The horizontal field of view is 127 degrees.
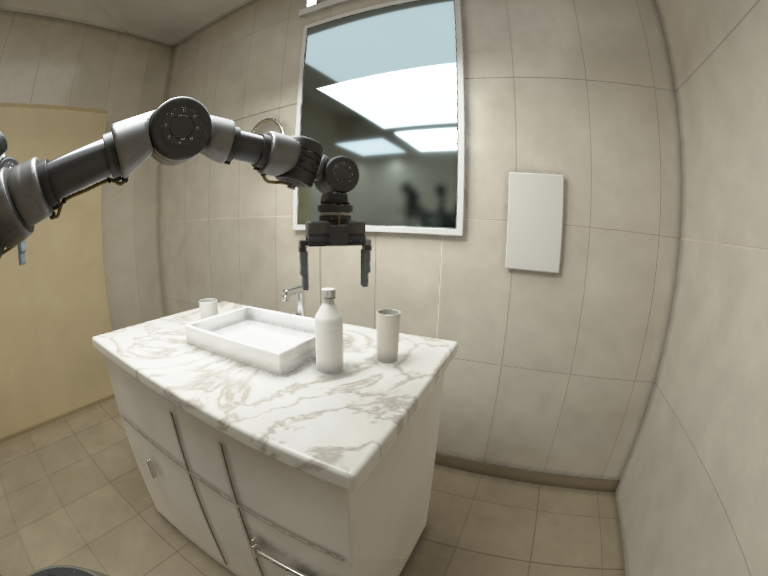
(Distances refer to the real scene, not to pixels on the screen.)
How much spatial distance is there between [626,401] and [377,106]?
66.27 inches

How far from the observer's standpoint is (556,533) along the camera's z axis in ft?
3.425

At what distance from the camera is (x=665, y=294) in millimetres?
1042

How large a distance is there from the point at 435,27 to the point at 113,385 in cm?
191.6

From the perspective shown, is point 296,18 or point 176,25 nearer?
point 296,18

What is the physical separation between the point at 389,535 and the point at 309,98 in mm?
1819

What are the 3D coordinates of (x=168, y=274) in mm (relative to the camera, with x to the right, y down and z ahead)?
(-1661, -104, 2308)

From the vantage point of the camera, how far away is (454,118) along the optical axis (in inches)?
49.84

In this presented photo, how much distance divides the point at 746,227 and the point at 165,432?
5.464 ft

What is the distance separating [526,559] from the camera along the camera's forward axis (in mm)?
943

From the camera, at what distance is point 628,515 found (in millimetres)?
953

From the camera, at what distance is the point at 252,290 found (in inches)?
75.27

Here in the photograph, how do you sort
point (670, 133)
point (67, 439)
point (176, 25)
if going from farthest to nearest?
point (176, 25) → point (67, 439) → point (670, 133)

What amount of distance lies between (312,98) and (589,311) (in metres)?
1.591

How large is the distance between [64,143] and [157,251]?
1145 mm

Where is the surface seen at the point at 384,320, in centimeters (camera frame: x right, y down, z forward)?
(0.1, 7.9, 83.9)

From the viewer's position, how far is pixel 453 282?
4.637 ft

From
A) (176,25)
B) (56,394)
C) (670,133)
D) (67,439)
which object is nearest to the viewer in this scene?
(670,133)

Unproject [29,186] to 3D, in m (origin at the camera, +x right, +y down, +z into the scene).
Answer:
(-0.466, -0.133, 0.267)

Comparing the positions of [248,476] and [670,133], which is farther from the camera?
[670,133]

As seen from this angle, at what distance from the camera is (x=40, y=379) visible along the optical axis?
134.2cm

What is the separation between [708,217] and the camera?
0.750m

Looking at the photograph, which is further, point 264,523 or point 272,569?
point 272,569
